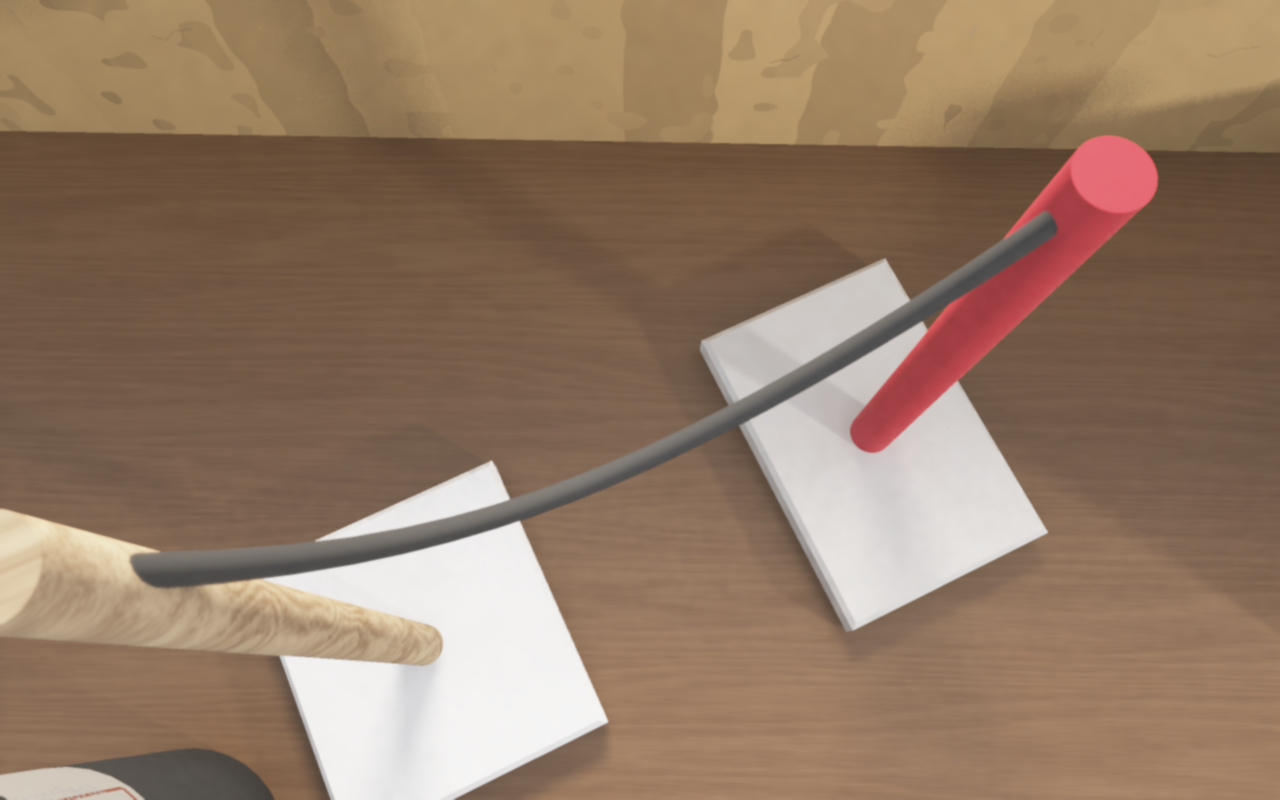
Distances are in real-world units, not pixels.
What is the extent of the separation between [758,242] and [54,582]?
32.8cm

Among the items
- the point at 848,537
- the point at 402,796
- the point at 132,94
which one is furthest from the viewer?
the point at 132,94

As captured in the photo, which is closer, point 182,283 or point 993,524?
point 993,524

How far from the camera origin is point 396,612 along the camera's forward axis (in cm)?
34.9

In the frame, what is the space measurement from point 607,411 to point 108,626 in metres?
0.263

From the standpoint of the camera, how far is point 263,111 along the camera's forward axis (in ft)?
1.323

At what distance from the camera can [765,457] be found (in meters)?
0.367

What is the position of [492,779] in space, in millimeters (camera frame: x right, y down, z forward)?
(-51, 132, 335)

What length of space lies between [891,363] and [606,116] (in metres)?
0.156

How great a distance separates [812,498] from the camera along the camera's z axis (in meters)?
0.361

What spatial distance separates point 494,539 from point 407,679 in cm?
5.8

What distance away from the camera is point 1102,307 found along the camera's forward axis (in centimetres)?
39.9

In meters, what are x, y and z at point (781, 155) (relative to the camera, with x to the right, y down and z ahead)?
(0.062, -0.107, 0.419)

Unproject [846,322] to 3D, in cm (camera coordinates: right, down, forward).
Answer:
(8.2, -3.1, 38.1)

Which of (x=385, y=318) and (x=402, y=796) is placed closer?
(x=402, y=796)

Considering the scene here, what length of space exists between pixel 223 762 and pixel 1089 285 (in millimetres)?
383

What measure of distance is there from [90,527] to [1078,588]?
382 millimetres

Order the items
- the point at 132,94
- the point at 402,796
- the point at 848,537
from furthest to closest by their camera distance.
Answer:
the point at 132,94
the point at 848,537
the point at 402,796

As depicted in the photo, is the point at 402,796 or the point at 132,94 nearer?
the point at 402,796

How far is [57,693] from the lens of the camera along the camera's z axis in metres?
0.355

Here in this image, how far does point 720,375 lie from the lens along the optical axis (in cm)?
37.7

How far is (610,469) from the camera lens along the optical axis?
221 mm

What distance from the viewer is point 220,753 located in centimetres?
34.8
